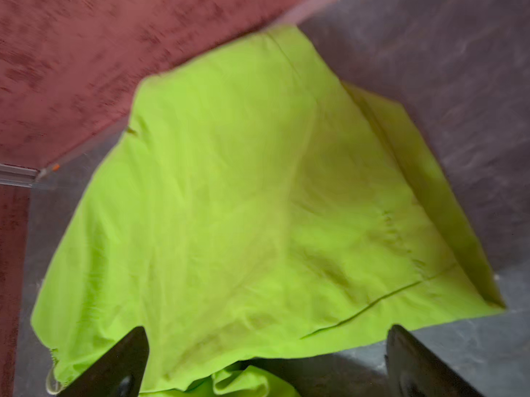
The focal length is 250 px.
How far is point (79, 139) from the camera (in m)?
0.462
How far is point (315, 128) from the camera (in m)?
0.170
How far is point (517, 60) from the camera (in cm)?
13.0
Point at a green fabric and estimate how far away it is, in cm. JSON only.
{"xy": [268, 230], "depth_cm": 18.1}
